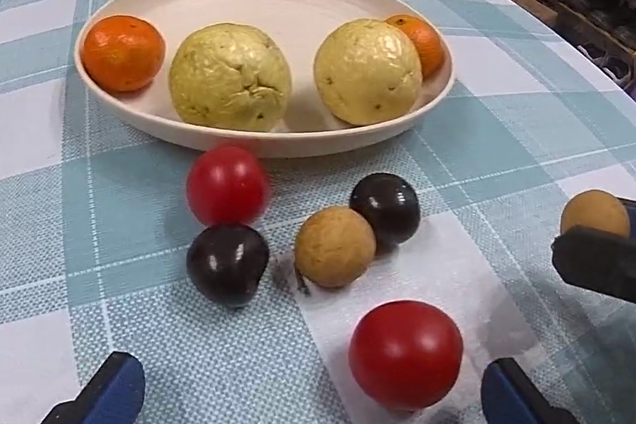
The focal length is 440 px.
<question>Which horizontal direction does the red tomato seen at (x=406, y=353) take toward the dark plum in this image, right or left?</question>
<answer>left</answer>
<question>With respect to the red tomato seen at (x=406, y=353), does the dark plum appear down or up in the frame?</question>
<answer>up</answer>
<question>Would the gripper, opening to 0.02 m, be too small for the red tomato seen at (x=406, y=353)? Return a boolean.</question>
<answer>True</answer>
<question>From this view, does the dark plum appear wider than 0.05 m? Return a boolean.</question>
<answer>False</answer>
